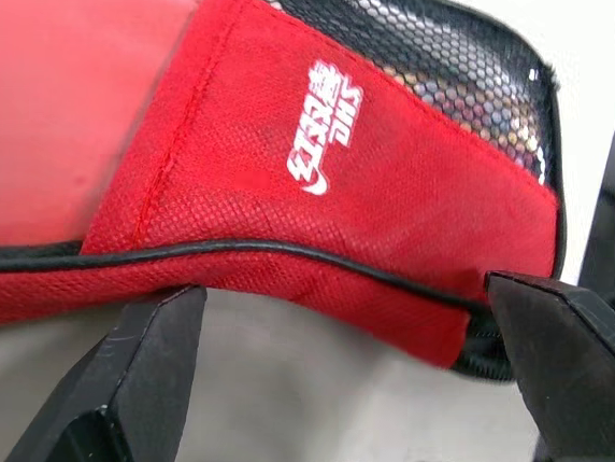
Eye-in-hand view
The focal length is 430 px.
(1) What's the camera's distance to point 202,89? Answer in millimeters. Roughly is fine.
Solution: Approximately 102 mm.
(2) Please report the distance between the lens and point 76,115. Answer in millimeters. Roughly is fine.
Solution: Approximately 100 mm.
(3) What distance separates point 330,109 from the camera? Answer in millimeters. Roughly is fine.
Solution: Approximately 118 mm.
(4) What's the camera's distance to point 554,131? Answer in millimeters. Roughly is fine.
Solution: Approximately 145 mm.
